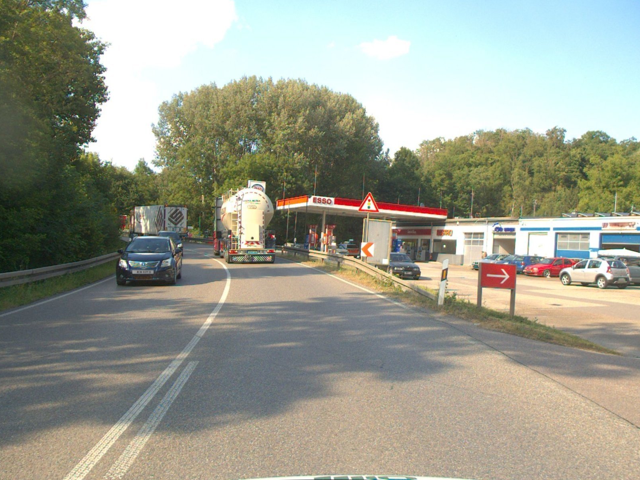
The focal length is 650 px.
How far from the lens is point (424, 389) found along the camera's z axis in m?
6.62

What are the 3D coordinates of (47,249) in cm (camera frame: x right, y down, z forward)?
(-998, 32, 2381)

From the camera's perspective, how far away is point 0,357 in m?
8.27

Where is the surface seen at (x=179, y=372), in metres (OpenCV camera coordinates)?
(-1.60, 1.44, 7.43)

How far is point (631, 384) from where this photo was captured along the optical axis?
7301 millimetres

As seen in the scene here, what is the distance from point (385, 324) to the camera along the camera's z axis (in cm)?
1135

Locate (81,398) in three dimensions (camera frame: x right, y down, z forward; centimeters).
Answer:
(-228, 144, 622)

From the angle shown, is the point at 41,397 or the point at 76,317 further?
the point at 76,317

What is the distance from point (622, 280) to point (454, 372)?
102 ft

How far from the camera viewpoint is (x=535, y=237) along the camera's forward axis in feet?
179

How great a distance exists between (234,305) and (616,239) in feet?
130

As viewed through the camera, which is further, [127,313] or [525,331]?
[127,313]

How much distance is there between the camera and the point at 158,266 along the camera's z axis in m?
20.4

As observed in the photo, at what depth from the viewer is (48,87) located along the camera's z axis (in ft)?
141

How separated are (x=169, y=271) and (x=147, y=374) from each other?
1361 centimetres

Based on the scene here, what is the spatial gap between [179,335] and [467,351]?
4380 millimetres

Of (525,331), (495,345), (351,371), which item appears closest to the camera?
(351,371)

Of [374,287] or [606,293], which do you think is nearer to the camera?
[374,287]

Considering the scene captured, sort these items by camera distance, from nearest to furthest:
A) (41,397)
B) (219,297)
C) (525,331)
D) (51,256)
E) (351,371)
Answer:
(41,397) → (351,371) → (525,331) → (219,297) → (51,256)

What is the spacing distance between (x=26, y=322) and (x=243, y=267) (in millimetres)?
18725

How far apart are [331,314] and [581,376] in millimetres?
6076

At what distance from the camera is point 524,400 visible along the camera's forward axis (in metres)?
6.12

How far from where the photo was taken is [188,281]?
21.8 metres
